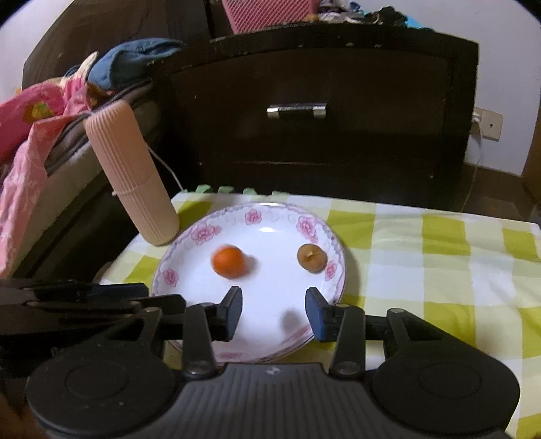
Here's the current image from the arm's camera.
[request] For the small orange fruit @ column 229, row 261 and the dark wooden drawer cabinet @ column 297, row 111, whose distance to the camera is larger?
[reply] dark wooden drawer cabinet
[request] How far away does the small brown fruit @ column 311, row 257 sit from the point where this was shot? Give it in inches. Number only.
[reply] 8.8
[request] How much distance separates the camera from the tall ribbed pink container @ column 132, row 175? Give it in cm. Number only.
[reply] 24.4
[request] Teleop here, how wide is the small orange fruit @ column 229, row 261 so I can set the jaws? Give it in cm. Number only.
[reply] 3.3
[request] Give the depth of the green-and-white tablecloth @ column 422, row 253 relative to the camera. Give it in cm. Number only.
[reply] 22.8
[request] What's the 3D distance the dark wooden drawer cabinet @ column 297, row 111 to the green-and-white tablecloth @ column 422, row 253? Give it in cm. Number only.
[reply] 25.7
